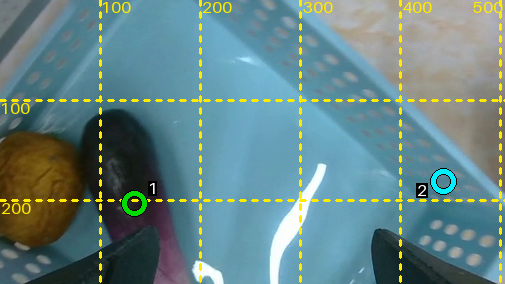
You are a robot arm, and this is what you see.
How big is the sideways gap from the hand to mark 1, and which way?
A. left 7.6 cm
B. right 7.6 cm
A
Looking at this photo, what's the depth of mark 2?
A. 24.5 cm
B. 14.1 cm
A
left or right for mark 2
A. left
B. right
B
